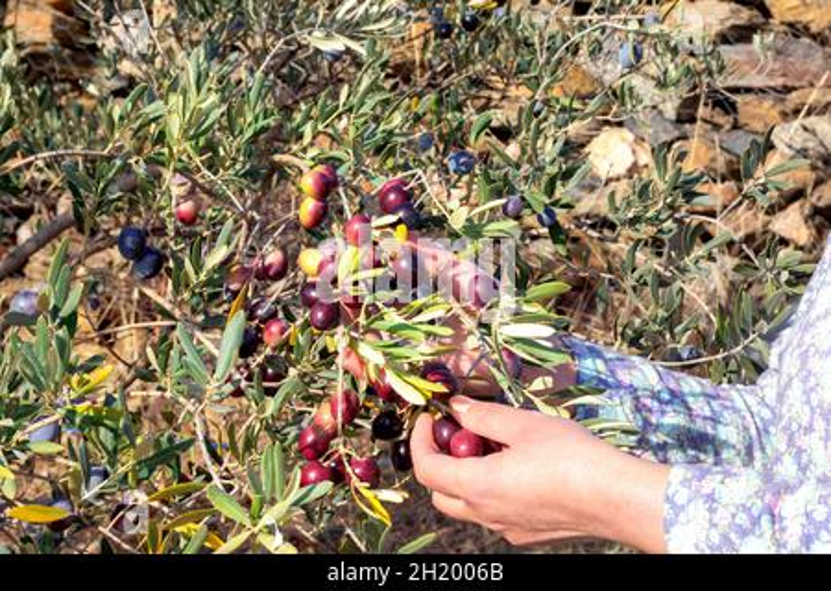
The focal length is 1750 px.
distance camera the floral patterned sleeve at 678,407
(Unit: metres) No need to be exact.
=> Approx. 1.19 m.
